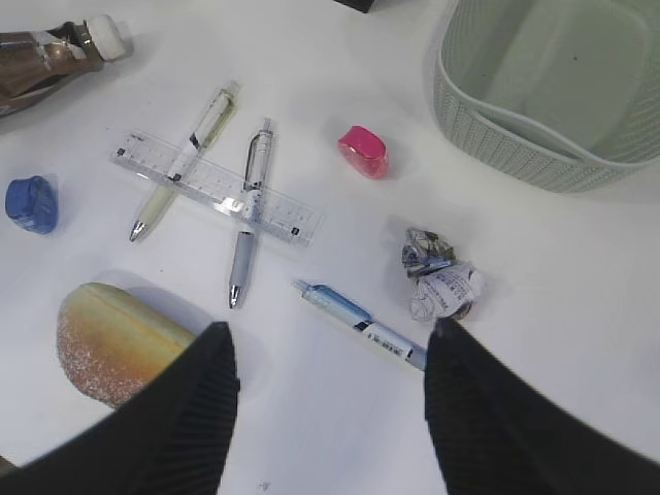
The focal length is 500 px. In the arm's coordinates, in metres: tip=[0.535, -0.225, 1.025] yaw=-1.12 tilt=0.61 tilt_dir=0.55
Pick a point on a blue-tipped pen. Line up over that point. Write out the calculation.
Blue-tipped pen: at (361, 323)
Spot straight below the gripper: (345, 326)
Gap right in the picture: about 0.011 m
Gap up in the picture: about 0.002 m
Picture right, in the arm's axes = (cos(yaw), sin(yaw)) = (cos(-1.12), sin(-1.12)) = (0.436, -0.900)
Picture up, in the arm's axes = (-sin(yaw), cos(yaw)) = (0.900, 0.436)
Move = gap right * picture right + gap up * picture up = 0.011 * (0.436, -0.900) + 0.002 * (0.900, 0.436) = (0.007, -0.009) m
New position = tip + move = (0.535, -0.225) + (0.007, -0.009) = (0.542, -0.234) m
Length of the move = sqrt(0.007^2 + (-0.009)^2) = 0.011 m
Already lined up (within 0.02 m)? 0.011 < 0.02, so yes
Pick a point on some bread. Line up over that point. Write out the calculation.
Bread: at (120, 340)
Spot straight below the gripper: (345, 326)
Gap right in the picture: about -0.134 m
Gap up in the picture: about -0.005 m
Picture right, in the arm's axes = (cos(yaw), sin(yaw)) = (cos(-1.12), sin(-1.12)) = (0.436, -0.900)
Picture up, in the arm's axes = (-sin(yaw), cos(yaw)) = (0.900, 0.436)
Move = gap right * picture right + gap up * picture up = -0.134 * (0.436, -0.900) + (-0.005) * (0.900, 0.436) = (-0.063, 0.118) m
New position = tip + move = (0.535, -0.225) + (-0.063, 0.118) = (0.472, -0.107) m
Length of the move = sqrt((-0.063)^2 + 0.118^2) = 0.134 m
Already lined up (within 0.02 m)? 0.134 >= 0.02, so no
